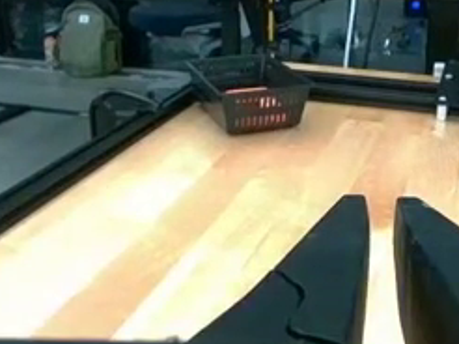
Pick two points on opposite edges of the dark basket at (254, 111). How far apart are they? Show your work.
Actual size ≈ 12.4 cm
Edges: (203, 99), (308, 86)
Apparent size = √((308 - 203)² + (99 - 86)²) = 106 px
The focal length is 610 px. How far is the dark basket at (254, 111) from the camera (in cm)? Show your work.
Distance = focal length × actual size / apparent size = 610 × 12.4 / 106 = 71.4 cm
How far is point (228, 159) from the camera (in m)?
0.614
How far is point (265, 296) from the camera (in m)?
0.068
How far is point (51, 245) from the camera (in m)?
0.452
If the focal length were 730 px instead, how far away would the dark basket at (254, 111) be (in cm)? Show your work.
Distance = focal length × actual size / apparent size = 730 × 12.4 / 106 = 85.4 cm
